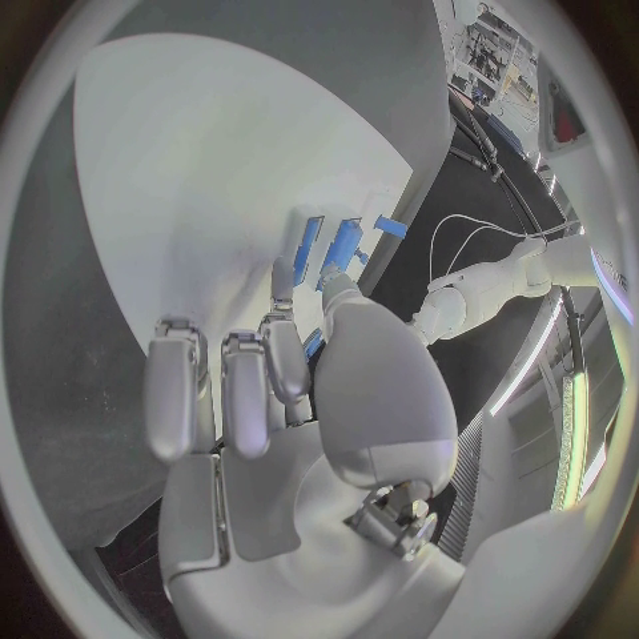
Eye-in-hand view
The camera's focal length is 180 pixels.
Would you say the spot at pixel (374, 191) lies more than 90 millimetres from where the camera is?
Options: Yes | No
Yes
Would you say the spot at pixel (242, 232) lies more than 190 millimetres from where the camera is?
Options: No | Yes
No
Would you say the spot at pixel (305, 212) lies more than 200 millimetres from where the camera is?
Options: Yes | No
No
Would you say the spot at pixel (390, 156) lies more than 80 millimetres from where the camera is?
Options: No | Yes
Yes
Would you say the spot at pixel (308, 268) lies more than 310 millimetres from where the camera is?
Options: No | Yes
No
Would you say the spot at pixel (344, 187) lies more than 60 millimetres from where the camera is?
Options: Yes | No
Yes
